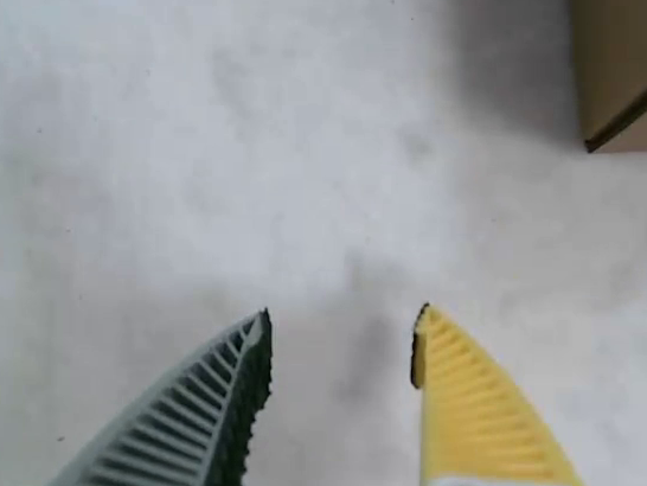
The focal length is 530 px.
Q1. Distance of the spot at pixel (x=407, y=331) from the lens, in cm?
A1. About 14.1 centimeters from the camera.

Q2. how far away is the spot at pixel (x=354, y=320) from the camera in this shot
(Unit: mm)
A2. I'd say 142 millimeters.

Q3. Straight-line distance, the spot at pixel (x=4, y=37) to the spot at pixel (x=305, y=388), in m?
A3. Around 0.145 meters.

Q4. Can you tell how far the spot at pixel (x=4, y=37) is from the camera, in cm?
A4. Maybe 16.8 centimeters.

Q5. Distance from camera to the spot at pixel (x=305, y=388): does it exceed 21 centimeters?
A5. no

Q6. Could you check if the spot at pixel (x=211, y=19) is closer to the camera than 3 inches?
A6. no

